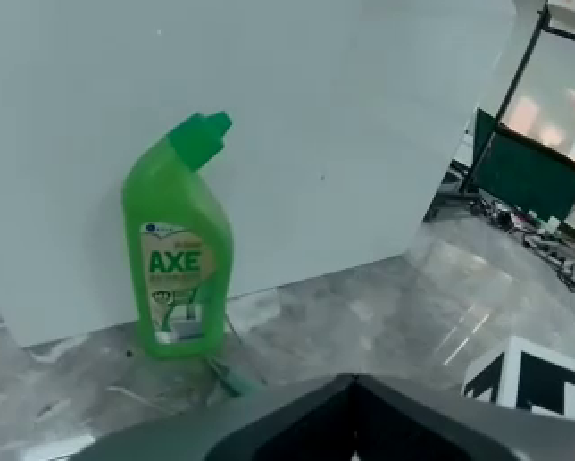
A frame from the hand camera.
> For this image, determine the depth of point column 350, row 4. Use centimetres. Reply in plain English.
About 18.5 cm from the camera.
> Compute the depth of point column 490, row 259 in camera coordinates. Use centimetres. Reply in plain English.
56.3 cm.
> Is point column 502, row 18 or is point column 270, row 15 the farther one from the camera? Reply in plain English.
Point column 502, row 18 is deeper.
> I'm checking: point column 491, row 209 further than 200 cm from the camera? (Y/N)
N
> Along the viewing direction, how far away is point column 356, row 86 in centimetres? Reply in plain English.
23.3 cm from the camera.
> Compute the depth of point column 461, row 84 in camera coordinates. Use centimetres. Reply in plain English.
Point column 461, row 84 sits about 29.6 cm away.
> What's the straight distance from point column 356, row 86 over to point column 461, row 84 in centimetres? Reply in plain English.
19.2 cm or so.
